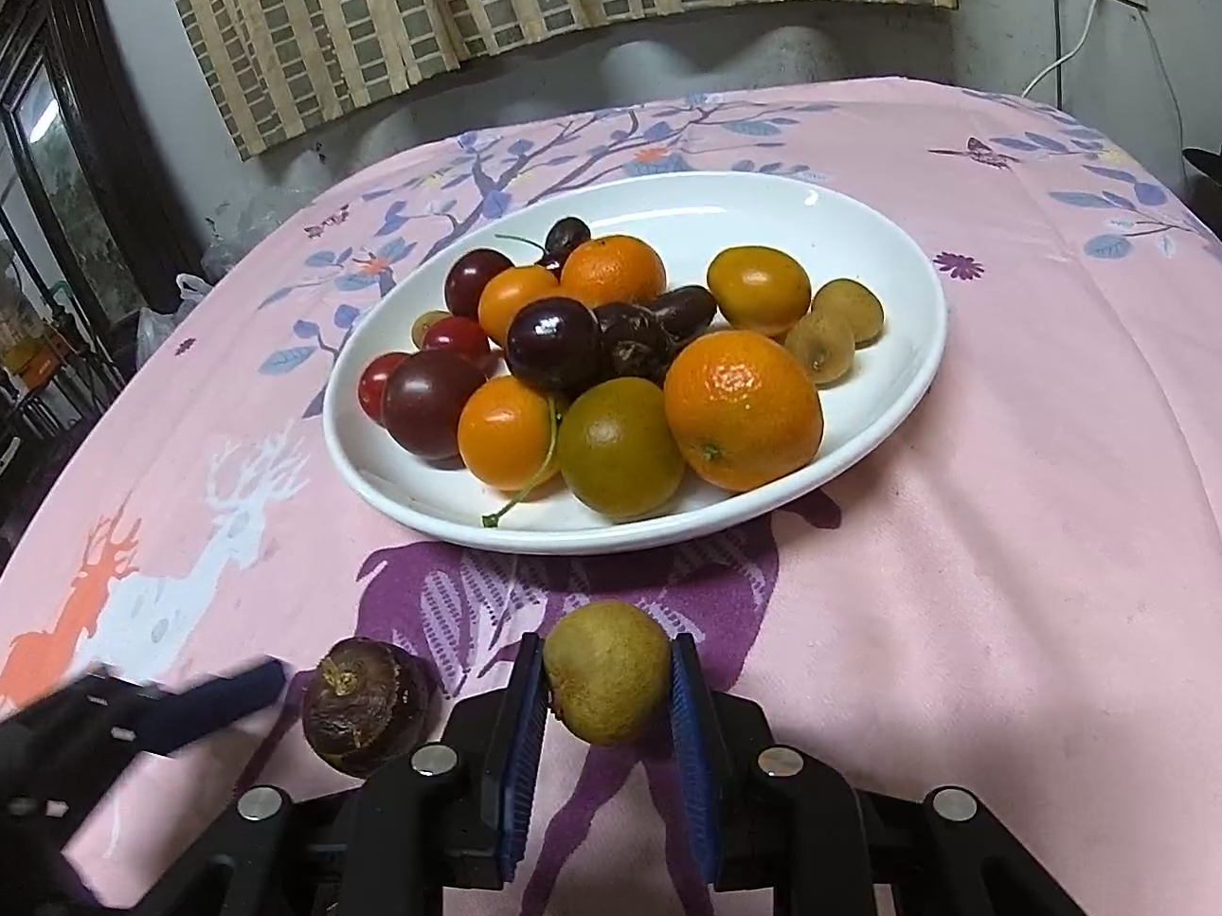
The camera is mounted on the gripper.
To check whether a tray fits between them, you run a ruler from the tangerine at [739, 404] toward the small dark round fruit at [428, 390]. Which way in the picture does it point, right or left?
left
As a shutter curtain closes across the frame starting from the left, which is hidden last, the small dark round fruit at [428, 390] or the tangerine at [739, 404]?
the tangerine
